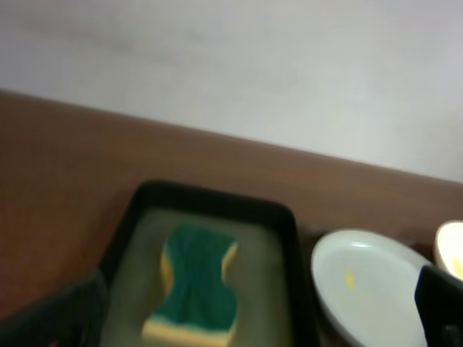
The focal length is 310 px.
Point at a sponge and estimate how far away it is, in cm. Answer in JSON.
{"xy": [193, 318], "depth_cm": 24.7}
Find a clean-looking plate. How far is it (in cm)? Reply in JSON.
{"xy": [365, 269], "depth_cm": 39.5}
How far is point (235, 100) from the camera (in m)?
0.61
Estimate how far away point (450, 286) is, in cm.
8.1
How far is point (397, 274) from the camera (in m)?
0.40
